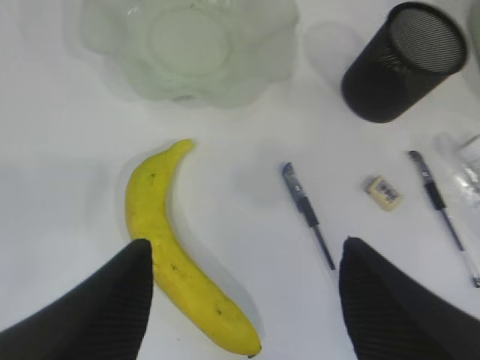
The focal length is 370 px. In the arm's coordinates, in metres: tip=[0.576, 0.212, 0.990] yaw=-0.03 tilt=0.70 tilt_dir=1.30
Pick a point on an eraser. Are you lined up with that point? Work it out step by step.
Eraser: at (384, 193)
Spot straight below the gripper: (196, 280)
Gap right in the picture ≈ 0.193 m
Gap up in the picture ≈ 0.089 m
Picture right, in the arm's axes = (cos(yaw), sin(yaw)) = (cos(-0.03), sin(-0.03)) = (1.000, -0.030)
Picture up, in the arm's axes = (-sin(yaw), cos(yaw)) = (0.030, 1.000)
Move = gap right × picture right + gap up × picture up = 0.193 × (1.000, -0.030) + 0.089 × (0.030, 1.000) = (0.196, 0.083) m
Target = tip + move = (0.576, 0.212) + (0.196, 0.083) = (0.772, 0.295) m
Distance to move = √(0.196² + 0.083²) = 0.213 m
Lined up (within 0.02 m)? 0.213 ≥ 0.02, so no
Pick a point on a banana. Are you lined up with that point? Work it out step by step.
Banana: at (184, 270)
Spot straight below the gripper: (196, 280)
Gap right in the picture ≈ -0.010 m
Gap up in the picture ≈ 0.008 m
Picture right, in the arm's axes = (cos(yaw), sin(yaw)) = (cos(-0.03), sin(-0.03)) = (1.000, -0.030)
Picture up, in the arm's axes = (-sin(yaw), cos(yaw)) = (0.030, 1.000)
Move = gap right × picture right + gap up × picture up = -0.010 × (1.000, -0.030) + 0.008 × (0.030, 1.000) = (-0.010, 0.008) m
Target = tip + move = (0.576, 0.212) + (-0.010, 0.008) = (0.566, 0.220) m
Distance to move = √((-0.010)² + 0.008²) = 0.013 m
Lined up (within 0.02 m)? 0.013 < 0.02, so yes
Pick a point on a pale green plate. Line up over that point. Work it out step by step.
Pale green plate: at (187, 49)
Spot straight below the gripper: (196, 280)
Gap right in the picture ≈ -0.017 m
Gap up in the picture ≈ 0.242 m
Picture right, in the arm's axes = (cos(yaw), sin(yaw)) = (cos(-0.03), sin(-0.03)) = (1.000, -0.030)
Picture up, in the arm's axes = (-sin(yaw), cos(yaw)) = (0.030, 1.000)
Move = gap right × picture right + gap up × picture up = -0.017 × (1.000, -0.030) + 0.242 × (0.030, 1.000) = (-0.010, 0.243) m
Target = tip + move = (0.576, 0.212) + (-0.010, 0.243) = (0.566, 0.455) m
Distance to move = √((-0.010)² + 0.243²) = 0.243 m
Lined up to begin with (within 0.02 m)? 0.243 ≥ 0.02, so no
